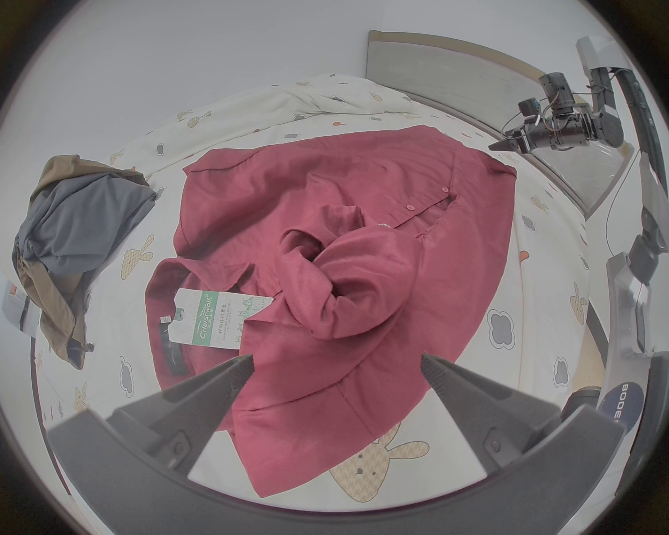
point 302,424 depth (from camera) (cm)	10.6
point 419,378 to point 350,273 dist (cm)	10.2
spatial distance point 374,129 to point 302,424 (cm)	58.3
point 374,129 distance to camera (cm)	40.3
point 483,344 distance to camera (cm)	14.1
